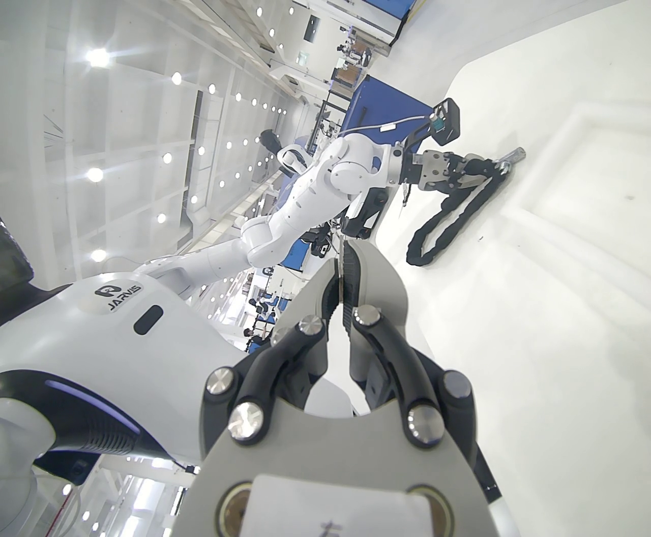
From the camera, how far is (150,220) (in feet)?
14.268

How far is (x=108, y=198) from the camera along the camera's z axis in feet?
11.111

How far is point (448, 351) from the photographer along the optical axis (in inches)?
15.20

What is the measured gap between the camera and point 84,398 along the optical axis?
312 millimetres

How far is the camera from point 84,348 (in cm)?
32.8

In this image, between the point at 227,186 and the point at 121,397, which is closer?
the point at 121,397

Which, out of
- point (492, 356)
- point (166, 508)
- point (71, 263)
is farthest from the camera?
point (166, 508)

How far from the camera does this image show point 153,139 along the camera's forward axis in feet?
12.595

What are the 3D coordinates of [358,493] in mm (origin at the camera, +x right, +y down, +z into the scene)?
(6, 46, 45)

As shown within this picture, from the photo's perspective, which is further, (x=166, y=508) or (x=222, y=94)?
(x=222, y=94)

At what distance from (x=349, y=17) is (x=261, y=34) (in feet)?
6.564

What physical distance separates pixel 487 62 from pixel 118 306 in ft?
3.043

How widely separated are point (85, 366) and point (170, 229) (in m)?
5.498

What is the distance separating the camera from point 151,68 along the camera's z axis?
3315 millimetres

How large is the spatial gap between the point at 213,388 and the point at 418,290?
0.516m

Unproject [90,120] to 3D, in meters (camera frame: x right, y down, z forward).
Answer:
(-2.933, -1.700, 2.765)

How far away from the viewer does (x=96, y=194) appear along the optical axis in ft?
10.423

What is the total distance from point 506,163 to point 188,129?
5587 mm

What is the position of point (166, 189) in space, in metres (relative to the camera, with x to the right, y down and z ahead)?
(-3.026, -1.282, 4.497)

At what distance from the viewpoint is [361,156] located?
0.450 metres

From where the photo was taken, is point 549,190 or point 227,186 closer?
point 549,190

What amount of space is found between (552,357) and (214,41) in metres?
6.300

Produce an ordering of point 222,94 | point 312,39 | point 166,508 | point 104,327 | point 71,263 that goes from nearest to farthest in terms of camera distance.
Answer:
point 104,327 < point 71,263 < point 166,508 < point 222,94 < point 312,39
